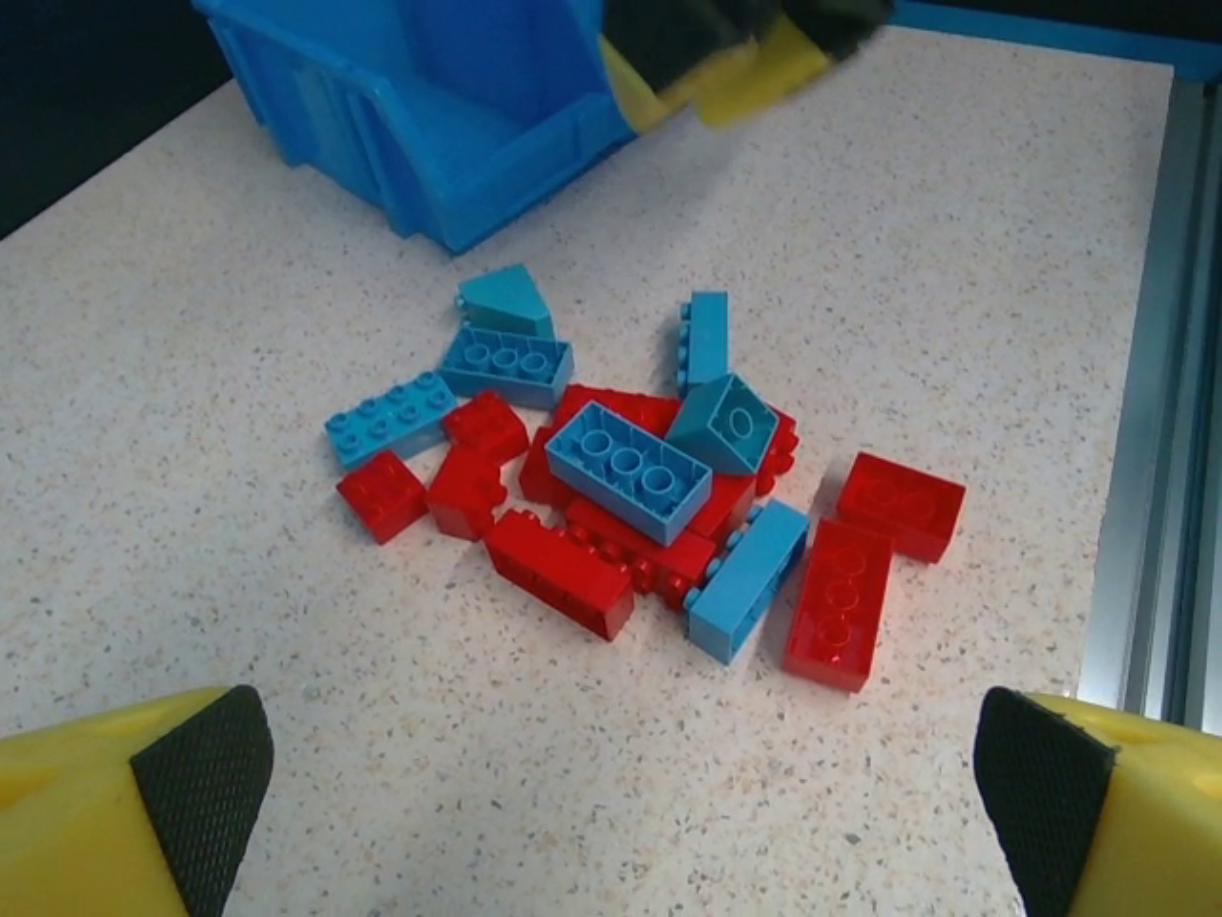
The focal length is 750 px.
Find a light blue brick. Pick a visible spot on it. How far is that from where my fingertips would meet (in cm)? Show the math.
Where the fingertips would meet: at (621, 730), depth ≈ 9.3 cm
Light blue brick: at (524, 367), depth ≈ 38.2 cm
Forward = object depth - fingertip depth = 38.2 - 9.3 = 28.9 cm
Right of the fingertips ≈ -4.6 cm
Down from the fingertips ≈ -8.0 cm
Distance = √(forward² + right² + down²) = √(28.9² + (-4.6)² + (-8.0)²) = 30.3 cm
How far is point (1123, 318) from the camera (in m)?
0.401
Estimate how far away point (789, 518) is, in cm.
31.0
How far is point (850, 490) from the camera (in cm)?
32.4
